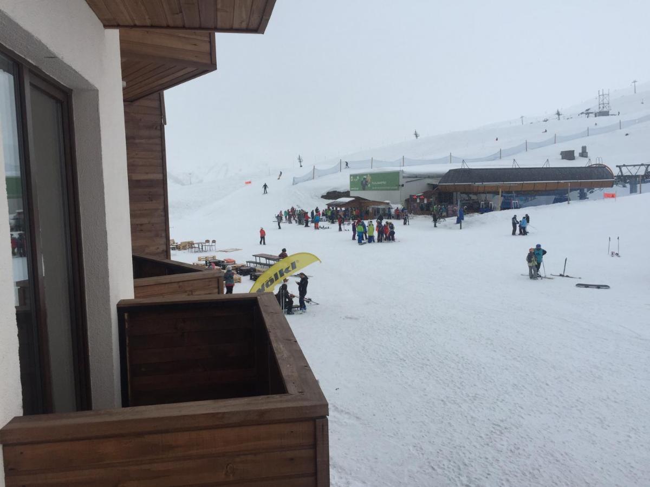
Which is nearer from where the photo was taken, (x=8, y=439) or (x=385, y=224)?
(x=8, y=439)

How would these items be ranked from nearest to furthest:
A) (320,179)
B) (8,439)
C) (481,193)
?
(8,439)
(481,193)
(320,179)

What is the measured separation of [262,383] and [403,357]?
6.61m

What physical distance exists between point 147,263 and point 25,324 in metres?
6.13

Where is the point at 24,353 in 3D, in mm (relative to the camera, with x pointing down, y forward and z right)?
(491, 2357, -1341)

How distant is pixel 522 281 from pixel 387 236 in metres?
11.3

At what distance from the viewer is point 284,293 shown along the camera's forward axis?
13.4 meters

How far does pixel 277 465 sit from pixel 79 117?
2275 millimetres

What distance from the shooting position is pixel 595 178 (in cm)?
3828

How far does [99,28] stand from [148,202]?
5.62 m

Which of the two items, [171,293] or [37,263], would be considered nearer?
[37,263]

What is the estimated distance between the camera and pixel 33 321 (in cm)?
248

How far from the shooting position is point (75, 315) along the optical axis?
10.2 ft

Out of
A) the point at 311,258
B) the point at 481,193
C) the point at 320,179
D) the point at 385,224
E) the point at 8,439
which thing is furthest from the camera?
the point at 320,179

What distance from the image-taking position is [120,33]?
4395 mm

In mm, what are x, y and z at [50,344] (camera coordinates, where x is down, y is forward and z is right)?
(522, 2734, -1421)

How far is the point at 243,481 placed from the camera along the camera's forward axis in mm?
2010

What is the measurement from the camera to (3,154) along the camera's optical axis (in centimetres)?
198

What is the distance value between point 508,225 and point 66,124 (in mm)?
28869

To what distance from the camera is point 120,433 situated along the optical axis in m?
1.92

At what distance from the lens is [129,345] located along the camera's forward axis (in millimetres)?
3668

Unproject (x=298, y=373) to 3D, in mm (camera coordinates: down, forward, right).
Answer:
(573, 2334, -118)

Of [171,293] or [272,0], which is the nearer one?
[272,0]
